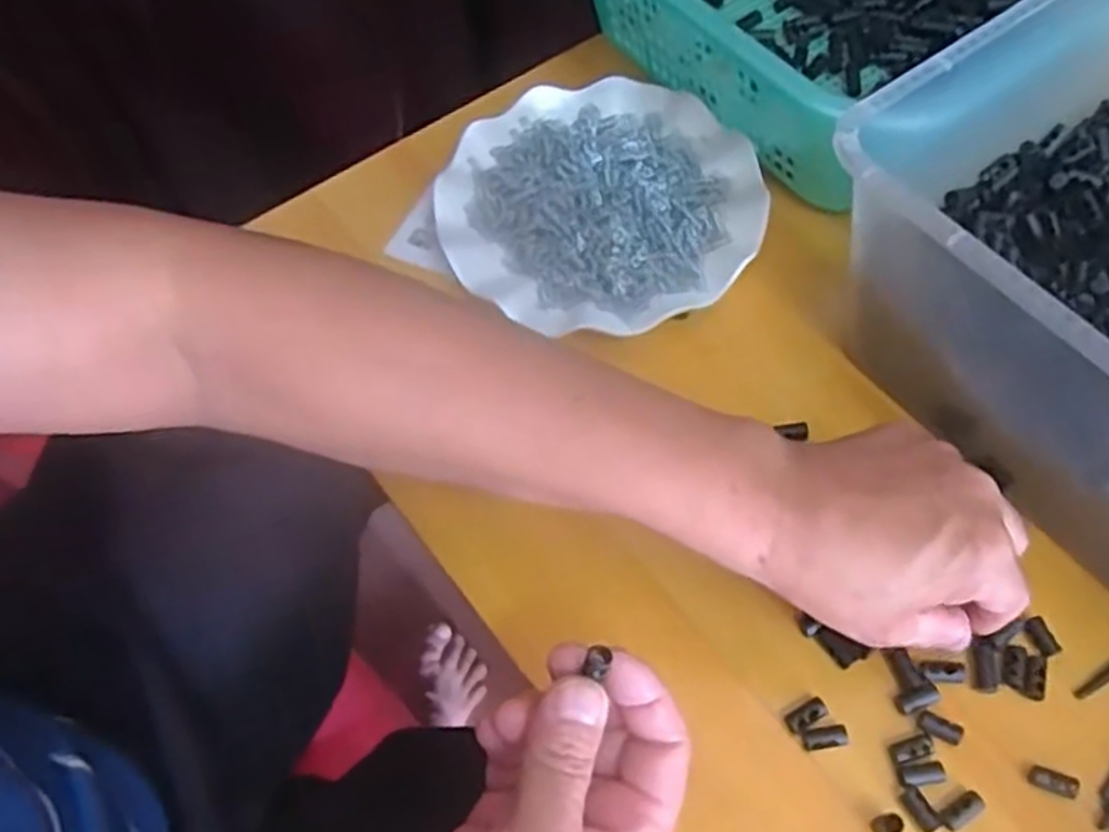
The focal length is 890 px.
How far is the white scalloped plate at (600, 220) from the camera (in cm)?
51.3
